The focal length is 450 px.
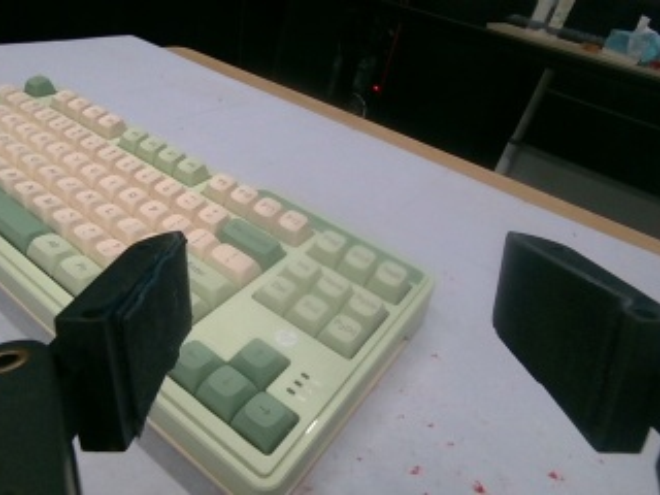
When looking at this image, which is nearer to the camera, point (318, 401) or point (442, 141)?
point (318, 401)

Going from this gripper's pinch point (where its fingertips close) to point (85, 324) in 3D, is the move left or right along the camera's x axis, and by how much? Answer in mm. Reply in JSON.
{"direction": "left", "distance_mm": 38}

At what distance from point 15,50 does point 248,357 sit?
53.9cm

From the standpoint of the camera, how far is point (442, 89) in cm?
180.4

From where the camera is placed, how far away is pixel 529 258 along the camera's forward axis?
9.1 cm

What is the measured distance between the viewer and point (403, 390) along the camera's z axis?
227 millimetres

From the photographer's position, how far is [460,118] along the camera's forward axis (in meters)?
1.770

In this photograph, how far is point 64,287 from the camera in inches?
8.02

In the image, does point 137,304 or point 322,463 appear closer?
point 137,304

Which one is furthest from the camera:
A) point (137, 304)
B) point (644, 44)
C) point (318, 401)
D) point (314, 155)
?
point (644, 44)

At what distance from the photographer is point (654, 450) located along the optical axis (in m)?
0.234

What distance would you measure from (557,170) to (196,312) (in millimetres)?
1642

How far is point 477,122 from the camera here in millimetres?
1720

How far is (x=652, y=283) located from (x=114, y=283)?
424 millimetres

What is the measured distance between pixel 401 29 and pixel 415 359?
6.292ft

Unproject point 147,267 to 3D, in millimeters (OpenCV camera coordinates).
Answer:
(-33, 4, 79)

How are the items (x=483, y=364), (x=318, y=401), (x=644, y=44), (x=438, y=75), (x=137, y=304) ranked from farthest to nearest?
(x=438, y=75)
(x=644, y=44)
(x=483, y=364)
(x=318, y=401)
(x=137, y=304)

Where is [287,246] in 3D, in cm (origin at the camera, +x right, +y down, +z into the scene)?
(-2.4, -0.1, 25.5)

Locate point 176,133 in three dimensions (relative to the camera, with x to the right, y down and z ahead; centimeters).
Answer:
(-14.5, -10.8, 41.4)

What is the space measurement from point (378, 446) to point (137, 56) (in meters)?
0.579

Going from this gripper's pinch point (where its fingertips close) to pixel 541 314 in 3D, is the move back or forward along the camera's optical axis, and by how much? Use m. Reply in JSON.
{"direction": "back", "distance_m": 0.025}

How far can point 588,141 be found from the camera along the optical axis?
1.505 meters

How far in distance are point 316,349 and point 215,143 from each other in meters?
0.275

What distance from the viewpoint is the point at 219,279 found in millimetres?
217

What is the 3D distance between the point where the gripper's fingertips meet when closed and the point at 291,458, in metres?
0.087

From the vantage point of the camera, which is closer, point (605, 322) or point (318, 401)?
point (605, 322)

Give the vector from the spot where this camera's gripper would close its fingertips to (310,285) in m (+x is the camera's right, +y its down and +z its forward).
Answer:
(-0.013, 0.013, 0.117)
